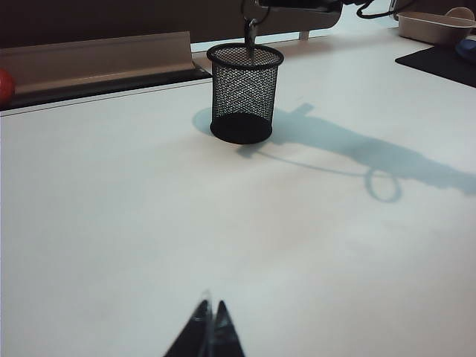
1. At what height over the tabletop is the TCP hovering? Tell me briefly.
The fingertips are 13.2 centimeters off the tabletop.
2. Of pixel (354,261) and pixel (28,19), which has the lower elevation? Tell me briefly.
The one that's lower is pixel (354,261).
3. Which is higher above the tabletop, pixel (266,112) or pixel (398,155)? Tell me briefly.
The one that's higher is pixel (266,112).
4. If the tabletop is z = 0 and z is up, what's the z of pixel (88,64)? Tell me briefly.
Relative to the tabletop, the height of pixel (88,64) is 1.9 centimeters.
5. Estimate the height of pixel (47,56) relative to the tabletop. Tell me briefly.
Measured up from the tabletop, pixel (47,56) is at 3.8 centimeters.
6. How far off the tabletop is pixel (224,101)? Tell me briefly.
Measured up from the tabletop, pixel (224,101) is at 4.9 centimeters.
